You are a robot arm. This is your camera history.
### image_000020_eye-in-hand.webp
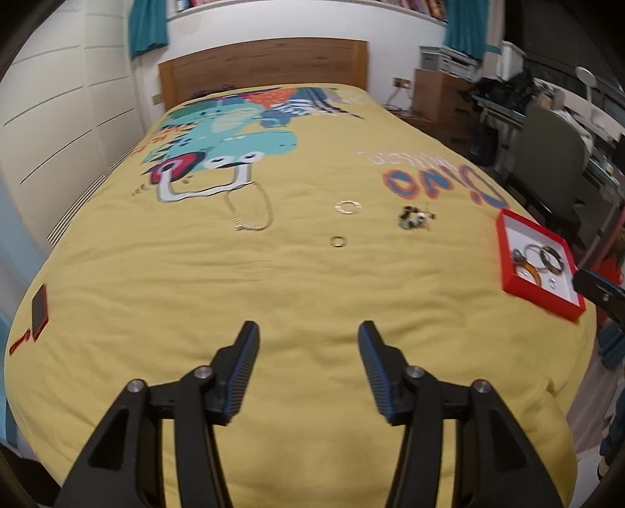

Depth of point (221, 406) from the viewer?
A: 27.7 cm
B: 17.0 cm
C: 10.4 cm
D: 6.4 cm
D: 6.4 cm
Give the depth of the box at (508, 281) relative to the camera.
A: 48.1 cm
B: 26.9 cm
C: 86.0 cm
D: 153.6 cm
B: 26.9 cm
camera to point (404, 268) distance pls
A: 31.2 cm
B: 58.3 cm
A: 31.2 cm
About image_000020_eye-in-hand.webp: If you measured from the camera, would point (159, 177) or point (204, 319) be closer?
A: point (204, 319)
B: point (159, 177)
A: point (204, 319)
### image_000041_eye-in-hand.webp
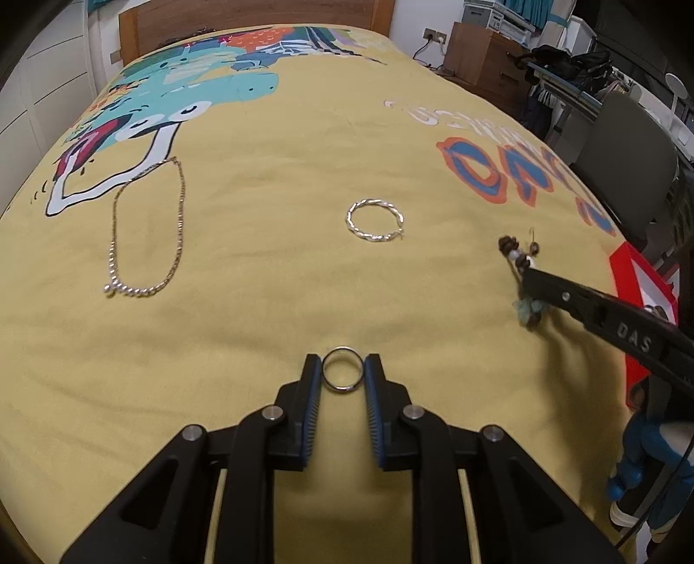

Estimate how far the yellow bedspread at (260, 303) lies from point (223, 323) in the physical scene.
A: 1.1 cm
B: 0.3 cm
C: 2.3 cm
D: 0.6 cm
C: 2.3 cm
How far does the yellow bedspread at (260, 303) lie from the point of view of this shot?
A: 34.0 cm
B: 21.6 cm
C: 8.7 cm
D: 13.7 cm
D: 13.7 cm
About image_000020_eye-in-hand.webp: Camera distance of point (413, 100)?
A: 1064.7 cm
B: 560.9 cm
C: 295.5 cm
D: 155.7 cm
D: 155.7 cm
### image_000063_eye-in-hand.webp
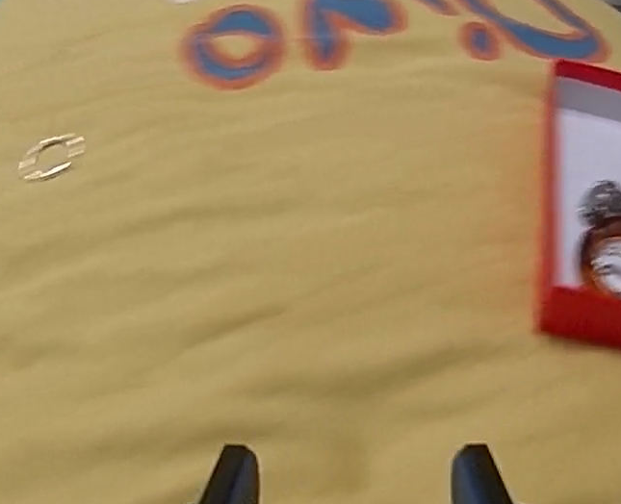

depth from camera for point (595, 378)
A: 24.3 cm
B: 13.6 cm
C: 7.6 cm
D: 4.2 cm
A: 24.3 cm
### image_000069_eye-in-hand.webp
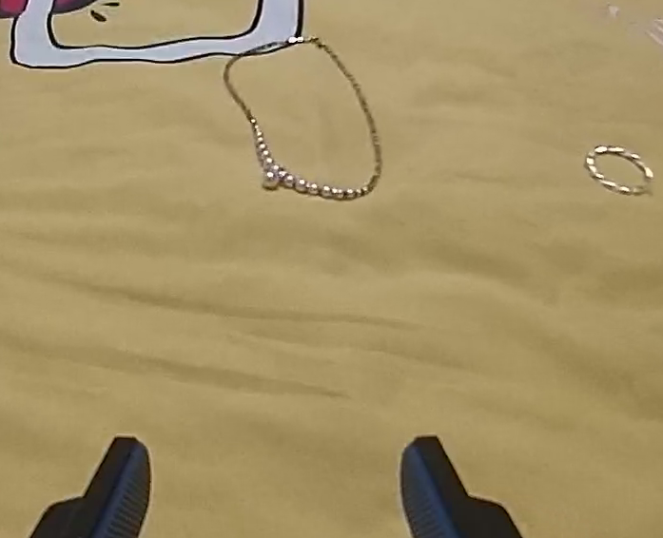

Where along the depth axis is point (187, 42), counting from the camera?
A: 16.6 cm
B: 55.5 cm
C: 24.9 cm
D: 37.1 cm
D: 37.1 cm
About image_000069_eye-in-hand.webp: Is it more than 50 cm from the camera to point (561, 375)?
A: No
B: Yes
A: No
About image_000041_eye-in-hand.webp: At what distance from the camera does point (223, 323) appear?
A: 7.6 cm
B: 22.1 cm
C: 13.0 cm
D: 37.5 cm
C: 13.0 cm
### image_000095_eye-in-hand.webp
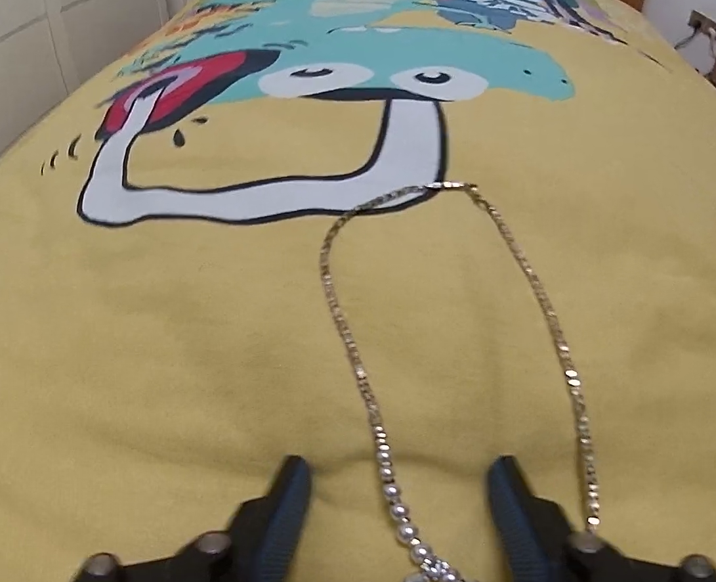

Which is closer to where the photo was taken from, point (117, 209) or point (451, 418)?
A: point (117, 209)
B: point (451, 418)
B: point (451, 418)
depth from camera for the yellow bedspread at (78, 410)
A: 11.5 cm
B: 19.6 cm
A: 11.5 cm
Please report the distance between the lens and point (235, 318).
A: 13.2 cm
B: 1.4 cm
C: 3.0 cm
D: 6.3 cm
A: 13.2 cm
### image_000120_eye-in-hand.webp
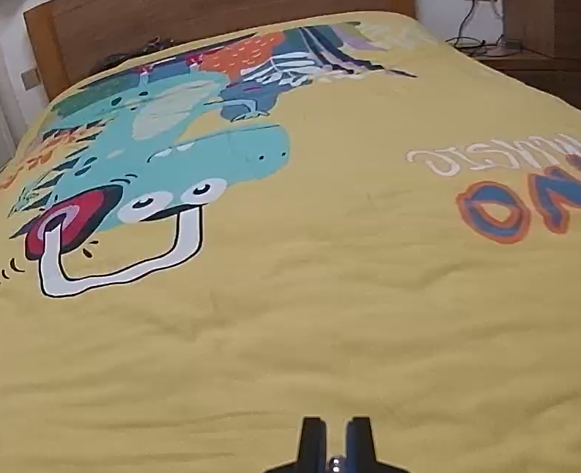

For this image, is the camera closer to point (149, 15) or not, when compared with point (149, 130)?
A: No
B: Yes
A: No
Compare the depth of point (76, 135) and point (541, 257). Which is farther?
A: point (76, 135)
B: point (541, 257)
A: point (76, 135)
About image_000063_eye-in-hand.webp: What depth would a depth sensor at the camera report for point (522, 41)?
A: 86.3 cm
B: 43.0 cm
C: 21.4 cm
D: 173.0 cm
B: 43.0 cm
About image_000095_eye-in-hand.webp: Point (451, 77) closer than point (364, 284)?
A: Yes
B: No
B: No
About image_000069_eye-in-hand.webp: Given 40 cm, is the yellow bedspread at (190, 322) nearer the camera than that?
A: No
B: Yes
B: Yes
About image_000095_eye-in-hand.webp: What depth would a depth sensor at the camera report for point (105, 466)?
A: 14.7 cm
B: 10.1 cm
B: 10.1 cm
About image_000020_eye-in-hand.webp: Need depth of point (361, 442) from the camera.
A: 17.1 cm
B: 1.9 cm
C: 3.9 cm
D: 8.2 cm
A: 17.1 cm
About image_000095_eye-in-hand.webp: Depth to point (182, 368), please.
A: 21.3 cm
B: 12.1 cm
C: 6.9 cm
B: 12.1 cm
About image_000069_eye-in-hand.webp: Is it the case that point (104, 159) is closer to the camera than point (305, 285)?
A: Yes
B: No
B: No
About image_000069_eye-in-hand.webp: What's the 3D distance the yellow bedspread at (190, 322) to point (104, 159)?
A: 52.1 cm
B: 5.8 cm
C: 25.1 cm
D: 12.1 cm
D: 12.1 cm
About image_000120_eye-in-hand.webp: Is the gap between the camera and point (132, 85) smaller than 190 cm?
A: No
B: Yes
B: Yes
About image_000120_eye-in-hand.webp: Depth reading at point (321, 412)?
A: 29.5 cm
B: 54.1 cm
A: 29.5 cm
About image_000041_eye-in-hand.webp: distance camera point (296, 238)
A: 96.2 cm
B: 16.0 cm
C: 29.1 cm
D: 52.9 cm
B: 16.0 cm
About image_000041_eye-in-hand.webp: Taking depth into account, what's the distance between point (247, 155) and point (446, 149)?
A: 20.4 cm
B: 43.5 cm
A: 20.4 cm
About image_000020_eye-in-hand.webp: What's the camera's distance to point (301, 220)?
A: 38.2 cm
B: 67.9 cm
A: 38.2 cm
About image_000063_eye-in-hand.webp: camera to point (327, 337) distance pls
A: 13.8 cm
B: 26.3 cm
B: 26.3 cm
